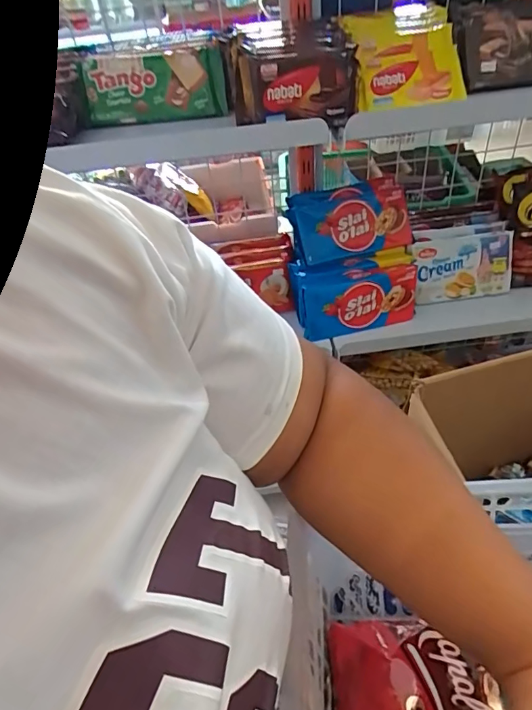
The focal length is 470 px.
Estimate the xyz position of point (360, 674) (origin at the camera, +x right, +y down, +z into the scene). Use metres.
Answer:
(0.075, 0.254, 0.370)

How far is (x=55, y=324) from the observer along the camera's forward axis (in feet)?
0.60

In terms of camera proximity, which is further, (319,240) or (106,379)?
(319,240)

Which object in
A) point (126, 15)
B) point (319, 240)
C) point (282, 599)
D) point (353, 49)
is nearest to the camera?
point (282, 599)

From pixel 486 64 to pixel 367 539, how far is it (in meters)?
0.70

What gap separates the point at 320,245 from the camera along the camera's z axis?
90.7cm

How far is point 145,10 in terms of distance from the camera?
2156mm

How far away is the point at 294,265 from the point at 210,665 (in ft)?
2.64

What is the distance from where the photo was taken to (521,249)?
3.095ft

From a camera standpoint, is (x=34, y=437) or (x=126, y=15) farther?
(x=126, y=15)

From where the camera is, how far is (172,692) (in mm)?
165

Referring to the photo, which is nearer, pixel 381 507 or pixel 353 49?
pixel 381 507

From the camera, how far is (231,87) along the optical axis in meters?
0.72

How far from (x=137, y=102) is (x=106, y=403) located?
26.52 inches

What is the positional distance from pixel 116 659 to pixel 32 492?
0.07 metres

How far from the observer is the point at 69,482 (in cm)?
17.5

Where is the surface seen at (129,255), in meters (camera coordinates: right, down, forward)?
(-0.061, -0.045, 0.209)

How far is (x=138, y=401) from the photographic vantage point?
0.20 meters

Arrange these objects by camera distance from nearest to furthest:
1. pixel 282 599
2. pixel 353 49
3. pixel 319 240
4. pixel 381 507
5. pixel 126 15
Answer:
pixel 282 599 → pixel 381 507 → pixel 353 49 → pixel 319 240 → pixel 126 15

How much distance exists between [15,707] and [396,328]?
86.8cm

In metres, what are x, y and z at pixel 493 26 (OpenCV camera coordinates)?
(0.324, -0.469, 0.664)

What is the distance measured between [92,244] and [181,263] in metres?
0.04

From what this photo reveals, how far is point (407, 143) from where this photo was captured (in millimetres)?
1211
